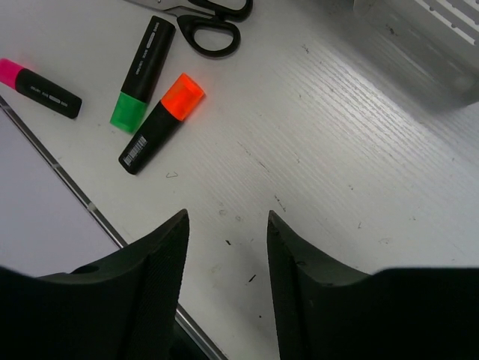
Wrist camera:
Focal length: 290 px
Give the lateral move that would center the gripper on the scissors seen at column 213, row 22. Measure in inches. Answer in a sentence.
Answer: Taken left-right from the claw, the scissors seen at column 213, row 22 is located 0.7 inches to the left.
Along the gripper's pointing direction, how far is the fingertip plane from the scissors seen at column 213, row 22, in inches? Answer in a sentence.
Answer: For the fingertips to be even with the scissors seen at column 213, row 22, the arm must advance 7.0 inches.
